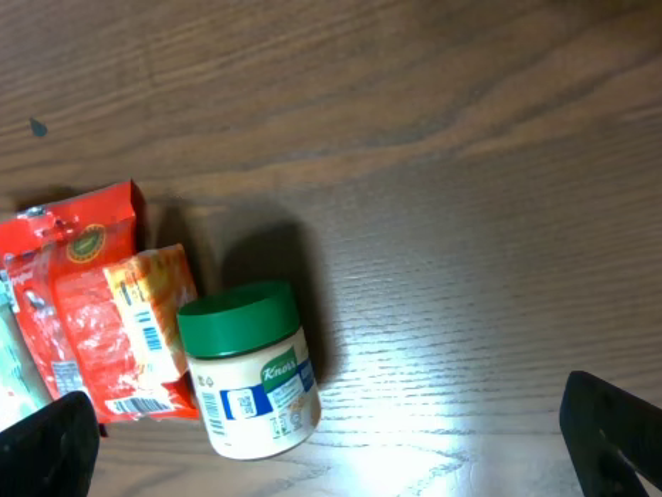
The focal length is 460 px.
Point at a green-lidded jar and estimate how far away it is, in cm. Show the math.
Location: (240, 328)
Edges: (195, 386), (307, 357)
Size in pixels = sqrt((307 - 195)**2 + (386 - 357)**2) = 116 px
True size ~ 6.1 cm
Depth = focal length * true size / size in pixels = 460 * 6.1 / 116 = 24.2 cm
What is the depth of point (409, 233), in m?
0.260
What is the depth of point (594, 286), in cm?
23.9
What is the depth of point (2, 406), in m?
0.347
